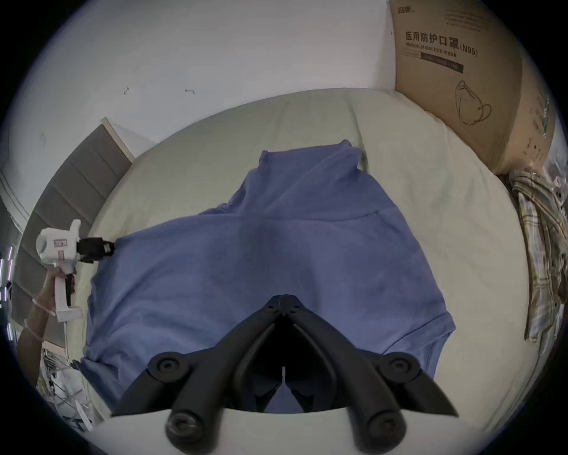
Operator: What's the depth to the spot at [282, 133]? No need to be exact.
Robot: 327 mm.
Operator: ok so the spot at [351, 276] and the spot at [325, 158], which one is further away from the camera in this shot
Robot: The spot at [325, 158].
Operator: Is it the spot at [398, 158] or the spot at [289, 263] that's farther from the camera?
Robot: The spot at [398, 158].
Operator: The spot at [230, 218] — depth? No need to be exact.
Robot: 207 mm.
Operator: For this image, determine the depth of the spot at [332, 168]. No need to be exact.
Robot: 213 mm.
